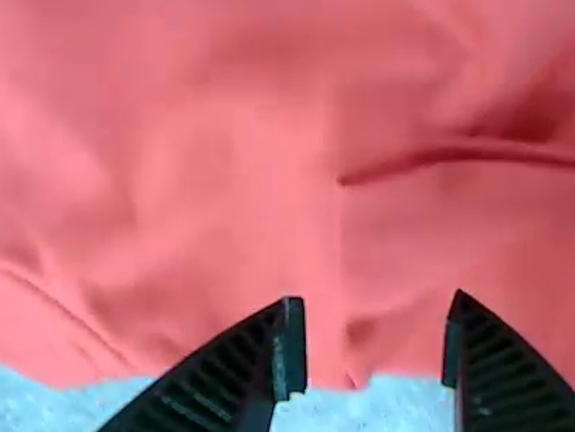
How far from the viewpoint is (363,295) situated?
0.582 ft

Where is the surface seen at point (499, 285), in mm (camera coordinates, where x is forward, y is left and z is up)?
(186, -62, -20)

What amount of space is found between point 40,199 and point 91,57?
37 mm

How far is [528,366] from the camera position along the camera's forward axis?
102mm

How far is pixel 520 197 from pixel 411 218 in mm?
29

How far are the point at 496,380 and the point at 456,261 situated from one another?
8.1cm

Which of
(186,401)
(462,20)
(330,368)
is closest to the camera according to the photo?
(186,401)

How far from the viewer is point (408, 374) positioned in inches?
8.07

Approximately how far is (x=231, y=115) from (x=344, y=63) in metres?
0.030

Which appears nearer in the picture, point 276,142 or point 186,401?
point 186,401

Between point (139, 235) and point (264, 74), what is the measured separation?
5.1 centimetres

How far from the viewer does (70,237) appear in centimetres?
16.3

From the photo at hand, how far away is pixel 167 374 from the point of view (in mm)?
107

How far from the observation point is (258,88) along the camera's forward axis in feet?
0.515

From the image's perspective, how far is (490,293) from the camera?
18.7 centimetres

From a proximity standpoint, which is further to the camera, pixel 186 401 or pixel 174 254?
pixel 174 254

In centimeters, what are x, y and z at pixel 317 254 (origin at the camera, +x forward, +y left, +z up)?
(17.4, -0.8, -1.0)

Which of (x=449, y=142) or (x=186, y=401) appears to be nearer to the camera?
(x=186, y=401)

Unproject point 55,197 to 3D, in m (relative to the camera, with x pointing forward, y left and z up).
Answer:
(0.162, 0.056, 0.005)

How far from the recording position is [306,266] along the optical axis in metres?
0.176

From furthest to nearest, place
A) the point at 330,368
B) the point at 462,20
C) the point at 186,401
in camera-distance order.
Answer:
the point at 330,368, the point at 462,20, the point at 186,401

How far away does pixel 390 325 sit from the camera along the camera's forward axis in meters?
0.185

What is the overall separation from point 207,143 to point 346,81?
0.038 m
